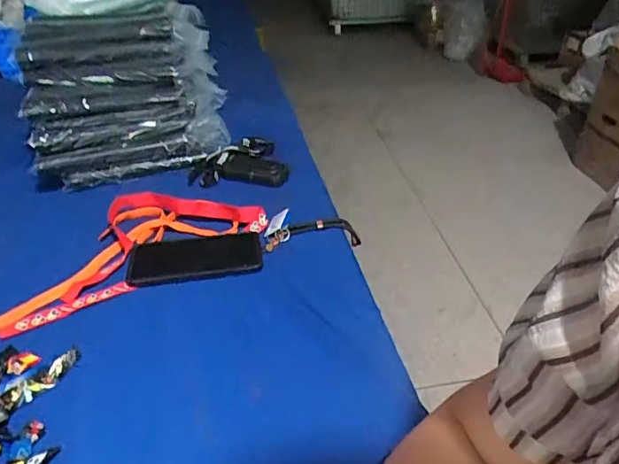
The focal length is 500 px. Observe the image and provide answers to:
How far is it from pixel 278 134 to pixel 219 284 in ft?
1.78

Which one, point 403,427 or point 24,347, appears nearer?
point 403,427

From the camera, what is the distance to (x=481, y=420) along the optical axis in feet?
1.11

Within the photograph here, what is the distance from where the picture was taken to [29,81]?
0.78 meters

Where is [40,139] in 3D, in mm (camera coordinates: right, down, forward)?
(-420, -144, 777)

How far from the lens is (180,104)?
826 millimetres

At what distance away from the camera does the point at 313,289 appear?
605mm

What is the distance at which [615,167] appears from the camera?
2.14 metres

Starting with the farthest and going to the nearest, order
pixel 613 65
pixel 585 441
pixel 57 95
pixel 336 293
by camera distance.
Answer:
pixel 613 65 > pixel 57 95 > pixel 336 293 > pixel 585 441

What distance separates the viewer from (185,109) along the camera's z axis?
833mm

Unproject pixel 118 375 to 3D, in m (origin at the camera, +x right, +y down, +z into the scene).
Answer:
(-0.189, 0.142, 0.492)

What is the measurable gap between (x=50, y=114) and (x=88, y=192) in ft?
0.43

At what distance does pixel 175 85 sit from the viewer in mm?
814

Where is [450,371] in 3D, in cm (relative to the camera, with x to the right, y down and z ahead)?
(40.2, 39.9, 141.6)

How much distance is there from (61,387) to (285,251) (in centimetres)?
30.1

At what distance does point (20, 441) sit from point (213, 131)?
22.80 inches

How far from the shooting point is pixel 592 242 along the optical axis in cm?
27.5

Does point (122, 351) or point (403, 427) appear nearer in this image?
point (403, 427)

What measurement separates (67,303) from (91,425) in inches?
7.34

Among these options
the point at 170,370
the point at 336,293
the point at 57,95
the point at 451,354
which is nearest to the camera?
the point at 170,370

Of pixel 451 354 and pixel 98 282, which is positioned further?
pixel 451 354

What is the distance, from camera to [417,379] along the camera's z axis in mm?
1413

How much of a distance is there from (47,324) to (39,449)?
0.17m
